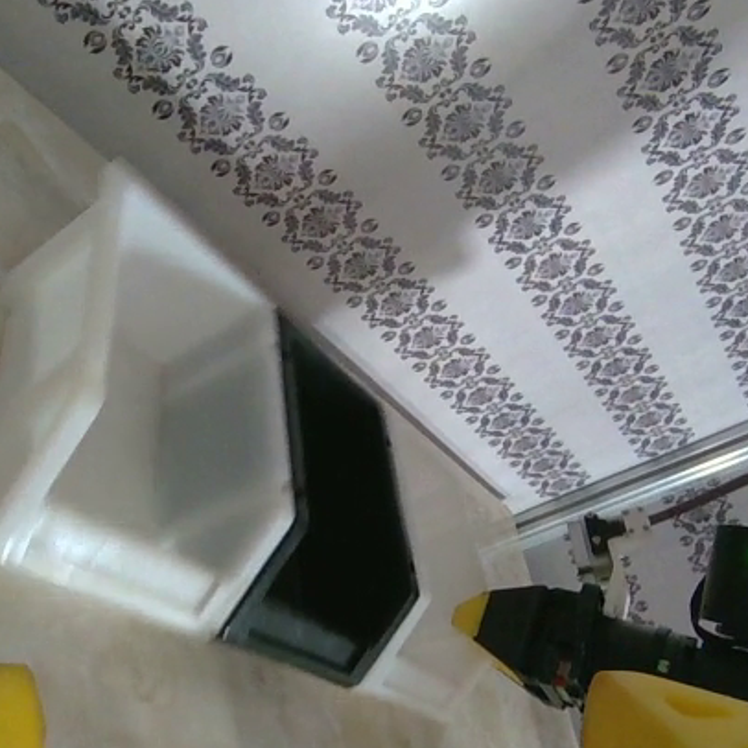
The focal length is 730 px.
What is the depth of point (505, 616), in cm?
47.7
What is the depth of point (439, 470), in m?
0.788
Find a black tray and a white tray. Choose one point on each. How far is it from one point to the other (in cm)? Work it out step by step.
Black tray: pixel (328, 527), depth ≈ 39.3 cm
White tray: pixel (126, 426), depth ≈ 38.2 cm
Gap across the image ≈ 12.0 cm
Depth gap = 39.3 − 38.2 = 1.1 cm
Total distance = √(gap across the image² + depth gap²) = √(12.0² + 1.1²) = 12.1 cm
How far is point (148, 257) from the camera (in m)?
0.352
